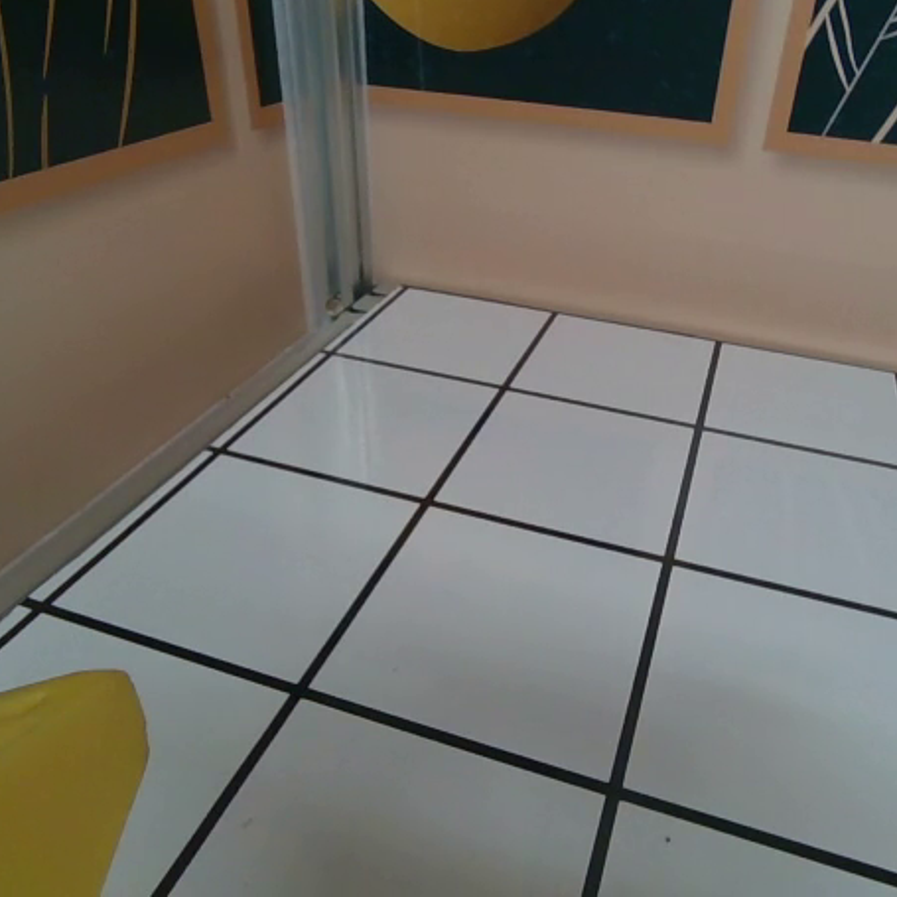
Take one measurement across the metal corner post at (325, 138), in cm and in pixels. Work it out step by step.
Actual span: about 5.2 cm
Endpoints: (287, 142), (365, 134)
Span in pixels = sqrt((365 - 287)^2 + (142 - 134)^2) = 78 px
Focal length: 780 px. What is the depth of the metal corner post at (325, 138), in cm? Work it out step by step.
Distance from the camera = focal length * actual span / span in pixels = 780 * 5.2 / 78 = 52.0 cm
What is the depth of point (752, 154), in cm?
44.5
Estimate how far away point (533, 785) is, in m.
0.217
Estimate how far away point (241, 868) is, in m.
0.194
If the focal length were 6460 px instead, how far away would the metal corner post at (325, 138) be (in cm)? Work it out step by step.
Distance from the camera = focal length * actual span / span in pixels = 6460 * 5.2 / 78 = 430.7 cm
